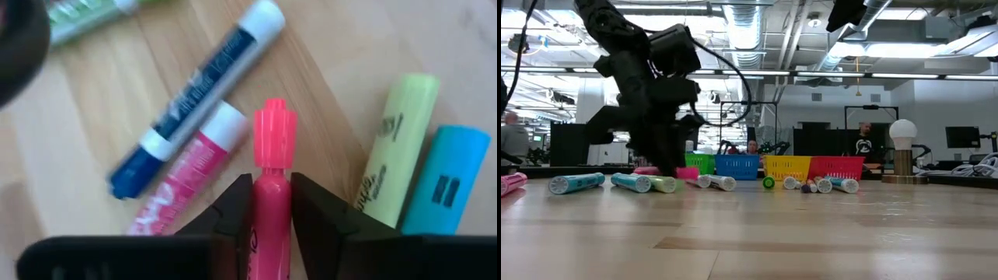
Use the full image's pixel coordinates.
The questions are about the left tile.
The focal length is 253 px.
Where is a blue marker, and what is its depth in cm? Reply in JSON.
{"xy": [194, 101], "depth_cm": 11.9}
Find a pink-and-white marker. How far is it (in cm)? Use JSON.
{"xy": [190, 175], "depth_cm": 11.5}
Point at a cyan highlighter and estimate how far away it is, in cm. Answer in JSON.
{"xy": [439, 183], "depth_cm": 9.9}
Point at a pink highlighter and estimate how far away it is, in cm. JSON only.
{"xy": [271, 186], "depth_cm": 9.3}
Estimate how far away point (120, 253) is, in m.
0.036
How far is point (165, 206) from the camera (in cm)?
11.4
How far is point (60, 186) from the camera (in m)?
0.143
